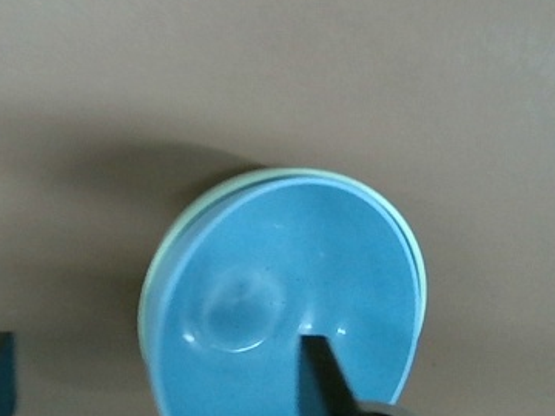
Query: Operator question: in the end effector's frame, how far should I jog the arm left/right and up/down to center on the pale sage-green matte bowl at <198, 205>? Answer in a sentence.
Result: The gripper should go 0.012 meters to the right and 0.023 meters up.
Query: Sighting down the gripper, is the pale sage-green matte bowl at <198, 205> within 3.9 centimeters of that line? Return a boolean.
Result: true
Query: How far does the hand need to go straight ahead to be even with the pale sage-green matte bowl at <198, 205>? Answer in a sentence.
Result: Counting only the direction the gripper points, the pale sage-green matte bowl at <198, 205> is ahead of the jaw tips by 0.091 meters.
